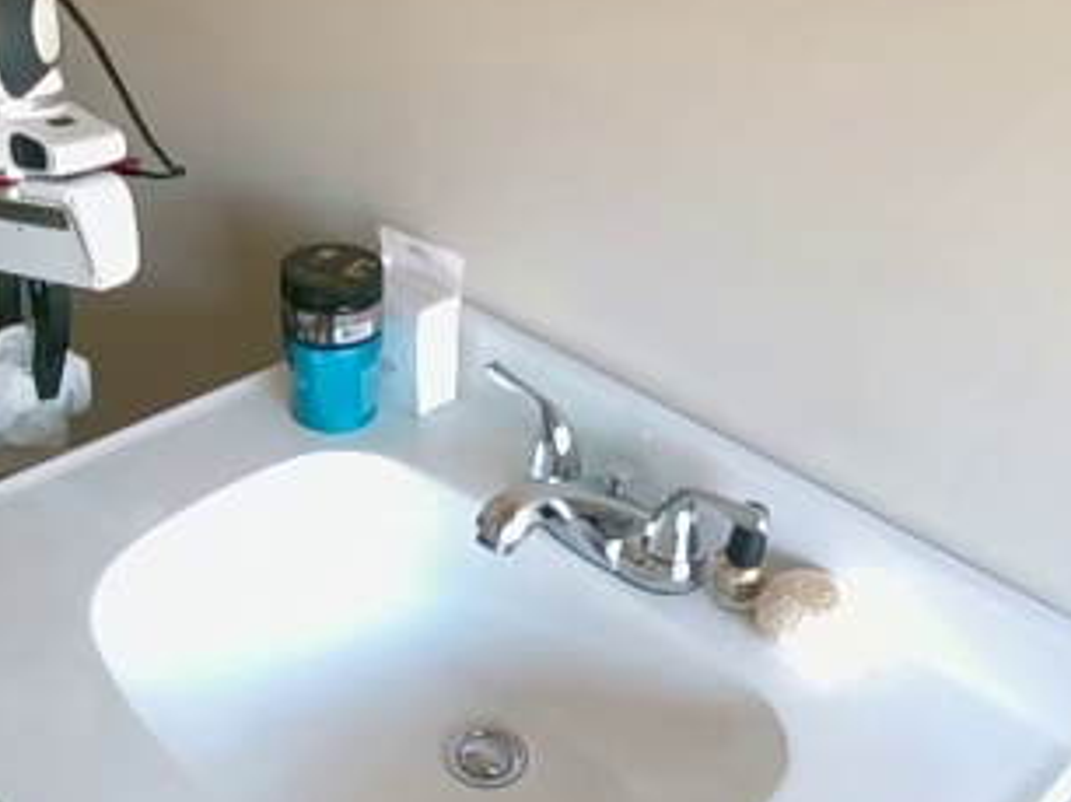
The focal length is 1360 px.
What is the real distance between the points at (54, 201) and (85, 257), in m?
0.043
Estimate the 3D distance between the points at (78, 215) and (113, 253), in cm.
3.5
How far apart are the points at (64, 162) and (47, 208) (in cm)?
5.3
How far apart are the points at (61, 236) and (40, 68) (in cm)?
13.2
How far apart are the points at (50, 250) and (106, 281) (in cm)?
5.0
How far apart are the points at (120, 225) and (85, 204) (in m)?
0.031
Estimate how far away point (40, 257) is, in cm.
94.6
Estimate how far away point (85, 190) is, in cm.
90.2
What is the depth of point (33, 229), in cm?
94.0
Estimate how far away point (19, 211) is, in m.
0.946
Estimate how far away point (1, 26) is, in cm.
79.6
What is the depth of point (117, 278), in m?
0.930
